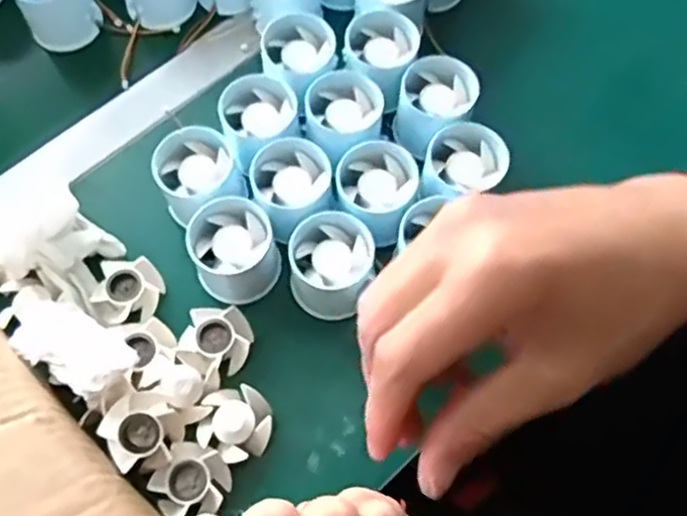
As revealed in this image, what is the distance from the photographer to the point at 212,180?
17.57 inches

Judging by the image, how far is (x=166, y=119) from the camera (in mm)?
509

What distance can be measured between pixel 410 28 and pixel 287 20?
88 millimetres

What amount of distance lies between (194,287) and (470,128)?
0.693ft

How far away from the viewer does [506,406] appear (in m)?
0.242

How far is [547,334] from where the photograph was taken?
230 mm

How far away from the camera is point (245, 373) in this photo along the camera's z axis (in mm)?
435

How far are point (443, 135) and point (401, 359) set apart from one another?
256 mm

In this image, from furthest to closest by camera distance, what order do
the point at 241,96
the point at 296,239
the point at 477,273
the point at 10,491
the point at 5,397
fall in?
the point at 241,96, the point at 296,239, the point at 5,397, the point at 10,491, the point at 477,273

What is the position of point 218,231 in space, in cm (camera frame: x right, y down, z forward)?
(-7.9, -1.7, 43.6)

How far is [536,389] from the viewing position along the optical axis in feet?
0.786

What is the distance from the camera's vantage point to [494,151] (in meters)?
0.454

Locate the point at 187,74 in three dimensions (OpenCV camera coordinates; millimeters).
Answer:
(-121, -143, 541)

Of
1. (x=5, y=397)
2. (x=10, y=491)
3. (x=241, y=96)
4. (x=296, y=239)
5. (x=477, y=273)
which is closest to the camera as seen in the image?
(x=477, y=273)

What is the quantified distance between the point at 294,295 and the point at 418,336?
234 mm

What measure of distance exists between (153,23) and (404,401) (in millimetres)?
432

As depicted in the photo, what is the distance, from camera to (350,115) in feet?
1.551

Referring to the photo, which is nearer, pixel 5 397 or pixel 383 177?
pixel 5 397

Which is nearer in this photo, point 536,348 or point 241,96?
point 536,348

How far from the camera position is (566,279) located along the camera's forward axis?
0.729ft

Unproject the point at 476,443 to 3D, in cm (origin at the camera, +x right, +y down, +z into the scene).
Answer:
(4.7, 6.6, 24.7)

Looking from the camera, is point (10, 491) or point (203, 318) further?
point (203, 318)
